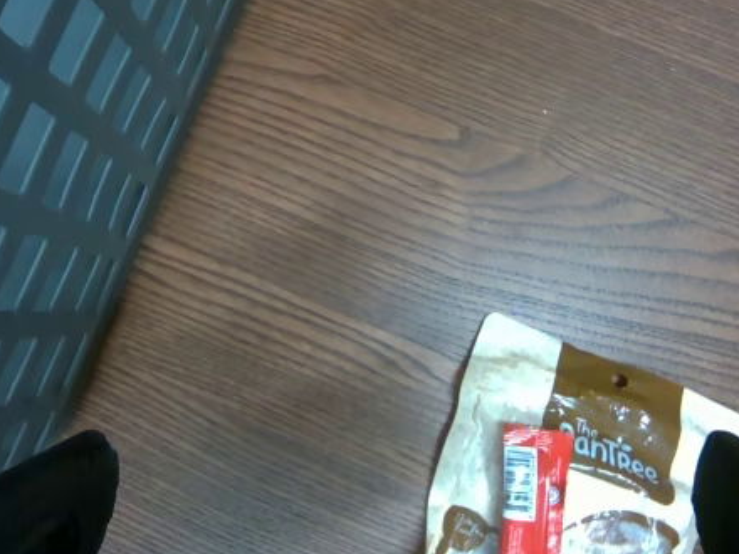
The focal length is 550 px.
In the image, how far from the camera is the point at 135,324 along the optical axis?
0.300 m

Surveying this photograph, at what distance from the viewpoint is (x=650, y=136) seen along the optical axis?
11.95 inches

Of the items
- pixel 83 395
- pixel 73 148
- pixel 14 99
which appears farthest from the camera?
pixel 83 395

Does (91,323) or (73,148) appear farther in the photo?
(91,323)

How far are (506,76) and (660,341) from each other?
17.3cm

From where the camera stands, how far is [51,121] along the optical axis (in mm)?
171

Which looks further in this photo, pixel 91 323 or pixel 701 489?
pixel 91 323

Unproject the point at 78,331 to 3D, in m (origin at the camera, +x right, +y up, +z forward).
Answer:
(-0.128, -0.024, 0.247)

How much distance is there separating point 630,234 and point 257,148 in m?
0.214

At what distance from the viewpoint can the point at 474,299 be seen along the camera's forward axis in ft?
0.972

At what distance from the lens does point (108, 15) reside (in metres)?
0.179

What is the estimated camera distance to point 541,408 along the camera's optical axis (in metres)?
0.269

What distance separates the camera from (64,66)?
168 millimetres

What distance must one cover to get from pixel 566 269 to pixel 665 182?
0.255ft

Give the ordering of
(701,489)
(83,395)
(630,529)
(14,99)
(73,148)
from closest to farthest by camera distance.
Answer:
1. (701,489)
2. (14,99)
3. (73,148)
4. (630,529)
5. (83,395)

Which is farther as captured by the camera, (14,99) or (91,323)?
(91,323)

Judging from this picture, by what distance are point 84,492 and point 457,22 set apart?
306 millimetres

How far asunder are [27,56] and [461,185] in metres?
0.210

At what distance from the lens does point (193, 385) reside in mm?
296

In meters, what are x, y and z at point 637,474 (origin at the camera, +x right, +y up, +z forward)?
(0.131, -0.096, 0.260)

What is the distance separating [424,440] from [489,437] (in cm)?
3.6

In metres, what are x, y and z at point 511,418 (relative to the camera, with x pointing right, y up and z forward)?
(0.071, -0.070, 0.268)

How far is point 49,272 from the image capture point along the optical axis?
0.203m
